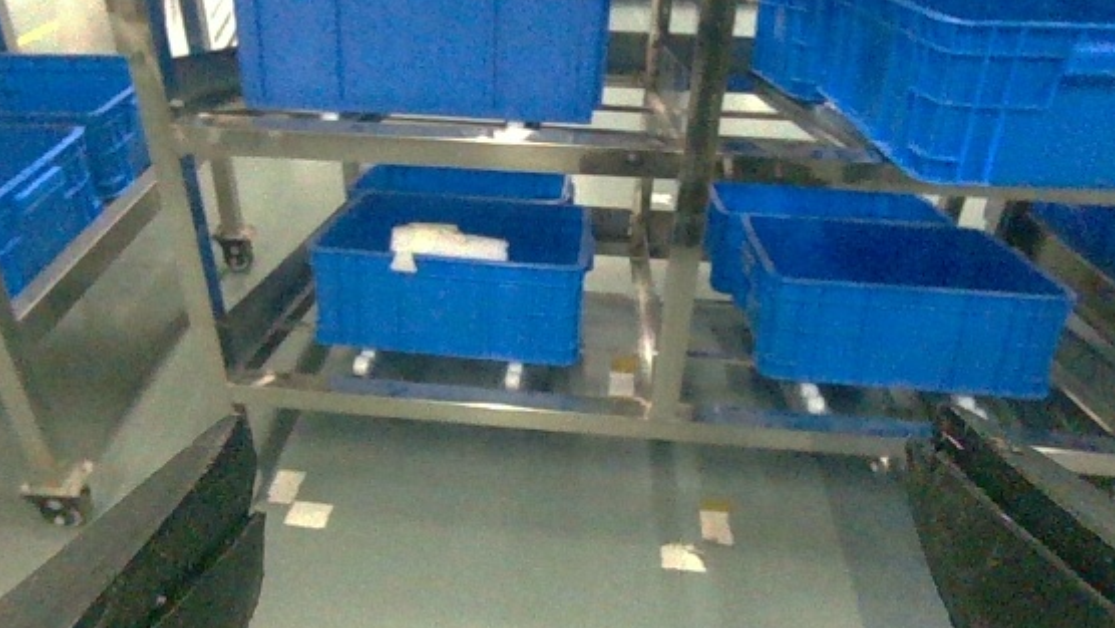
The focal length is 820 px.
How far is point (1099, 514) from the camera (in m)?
0.078
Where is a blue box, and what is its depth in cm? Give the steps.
Position in the image: (460, 307)
Endpoints: (314, 264), (582, 287)
Span in the image = √((582 − 314)² + (287 − 264)²) = 269 px
Physical span ≈ 40.3 cm
Depth = focal length × physical span ÷ span in the image = 820 × 40.3 ÷ 269 = 122.8 cm
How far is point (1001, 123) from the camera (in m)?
0.787
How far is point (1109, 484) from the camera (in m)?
1.191
